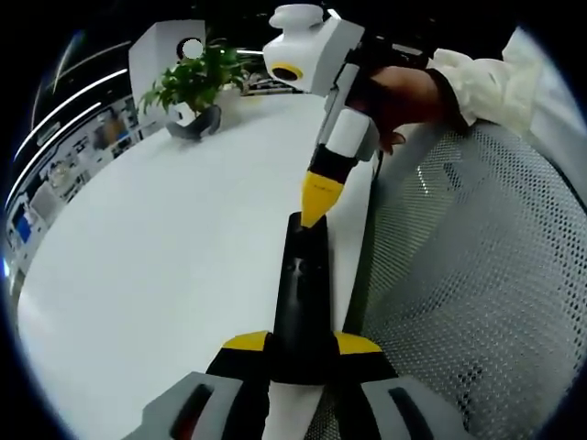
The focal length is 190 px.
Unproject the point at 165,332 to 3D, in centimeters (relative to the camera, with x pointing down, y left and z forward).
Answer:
(8.1, 11.5, 11.6)

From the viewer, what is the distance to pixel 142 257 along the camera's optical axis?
0.17 meters

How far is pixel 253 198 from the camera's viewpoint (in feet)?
0.76

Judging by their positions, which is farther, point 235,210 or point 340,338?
point 235,210

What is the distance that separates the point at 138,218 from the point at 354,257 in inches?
12.02

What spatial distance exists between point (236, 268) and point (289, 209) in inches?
3.52

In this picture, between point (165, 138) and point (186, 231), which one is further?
point (165, 138)

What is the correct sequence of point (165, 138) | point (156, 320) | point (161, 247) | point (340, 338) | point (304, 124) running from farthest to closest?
point (165, 138) → point (304, 124) → point (161, 247) → point (156, 320) → point (340, 338)

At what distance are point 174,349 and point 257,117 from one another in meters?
0.67

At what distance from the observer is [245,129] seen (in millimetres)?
457

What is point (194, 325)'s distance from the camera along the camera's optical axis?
0.12 m

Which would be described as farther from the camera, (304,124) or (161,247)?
(304,124)

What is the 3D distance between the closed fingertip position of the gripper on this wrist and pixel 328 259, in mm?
57

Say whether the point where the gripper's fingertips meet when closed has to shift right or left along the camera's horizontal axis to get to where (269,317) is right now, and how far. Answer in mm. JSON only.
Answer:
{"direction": "left", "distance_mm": 23}

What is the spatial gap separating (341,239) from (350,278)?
43 millimetres

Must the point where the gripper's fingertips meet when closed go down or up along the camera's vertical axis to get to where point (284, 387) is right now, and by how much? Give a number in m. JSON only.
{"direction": "down", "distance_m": 0.047}

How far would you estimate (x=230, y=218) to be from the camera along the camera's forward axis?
0.21m

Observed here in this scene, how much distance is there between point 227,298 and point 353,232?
0.432 ft

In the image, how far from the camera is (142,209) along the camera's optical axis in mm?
232

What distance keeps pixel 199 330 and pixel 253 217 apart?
0.425 ft

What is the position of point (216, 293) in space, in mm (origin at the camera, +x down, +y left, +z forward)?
(49, 72, 145)

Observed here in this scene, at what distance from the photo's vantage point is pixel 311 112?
594 mm

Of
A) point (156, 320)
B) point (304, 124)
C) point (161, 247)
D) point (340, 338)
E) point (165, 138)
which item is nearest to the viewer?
point (340, 338)

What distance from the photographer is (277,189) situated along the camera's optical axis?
0.24 m

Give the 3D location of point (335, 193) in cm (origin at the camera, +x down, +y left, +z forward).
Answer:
(-2.9, -2.3, 13.6)

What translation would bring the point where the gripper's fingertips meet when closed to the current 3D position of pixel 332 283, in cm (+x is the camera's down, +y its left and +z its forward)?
(-1.1, -2.6, 2.6)

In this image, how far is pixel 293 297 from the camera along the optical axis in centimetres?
13.0
